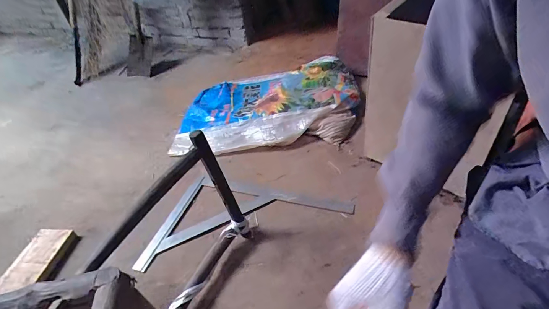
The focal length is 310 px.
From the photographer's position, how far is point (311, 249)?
90.7 centimetres

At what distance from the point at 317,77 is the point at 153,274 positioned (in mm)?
1046

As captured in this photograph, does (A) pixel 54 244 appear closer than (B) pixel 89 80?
Yes

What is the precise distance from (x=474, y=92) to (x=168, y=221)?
3.173ft

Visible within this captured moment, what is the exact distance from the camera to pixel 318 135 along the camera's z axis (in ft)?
4.029

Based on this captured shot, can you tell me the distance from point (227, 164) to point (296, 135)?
29.7 centimetres

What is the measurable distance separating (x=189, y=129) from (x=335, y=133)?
626 mm

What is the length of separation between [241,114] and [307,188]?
1.485 ft

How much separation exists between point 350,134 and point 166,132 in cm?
81.8

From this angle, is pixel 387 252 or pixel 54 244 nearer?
pixel 387 252

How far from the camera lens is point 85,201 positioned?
1049 millimetres

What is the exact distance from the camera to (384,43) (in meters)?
0.867

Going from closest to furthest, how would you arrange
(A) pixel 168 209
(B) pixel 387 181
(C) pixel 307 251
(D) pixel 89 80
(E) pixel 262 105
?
(B) pixel 387 181, (C) pixel 307 251, (A) pixel 168 209, (E) pixel 262 105, (D) pixel 89 80

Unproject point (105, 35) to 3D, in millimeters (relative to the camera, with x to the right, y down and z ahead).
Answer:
(-1040, -732, 1876)

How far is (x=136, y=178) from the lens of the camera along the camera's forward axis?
1205 mm

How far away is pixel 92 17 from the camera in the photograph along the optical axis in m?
1.834

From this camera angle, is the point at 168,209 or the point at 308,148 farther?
the point at 308,148

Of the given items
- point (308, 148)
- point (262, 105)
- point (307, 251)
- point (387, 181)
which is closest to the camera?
point (387, 181)

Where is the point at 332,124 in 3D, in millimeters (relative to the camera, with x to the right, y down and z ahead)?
(231, -122, 1228)

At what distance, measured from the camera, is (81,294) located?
1.621ft

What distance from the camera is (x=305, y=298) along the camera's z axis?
0.799 meters

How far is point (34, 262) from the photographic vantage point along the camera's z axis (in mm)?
926

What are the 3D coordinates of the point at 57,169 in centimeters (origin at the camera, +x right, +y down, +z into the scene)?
(-86.6, 6.0, 121.6)
